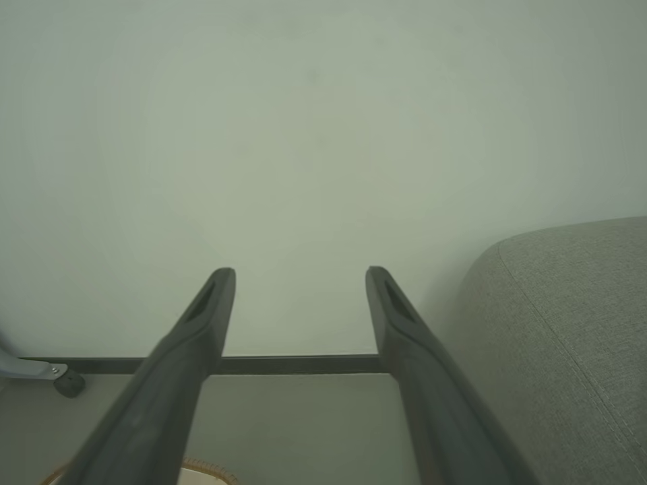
Of the pair the seat seen at (588,303) and the spot at (86,119), the one farther out is the spot at (86,119).
Relative to the camera, the spot at (189,167) is deeper than the spot at (144,23) by 3 inches.
Of the spot at (113,183) and the spot at (582,173), nearest the camera position is the spot at (582,173).
Seen from the camera, the spot at (96,242) lies further off than the spot at (391,174) by about 4 inches.
A straight line from the seat seen at (588,303) to the spot at (144,23) would be 23 inches long.
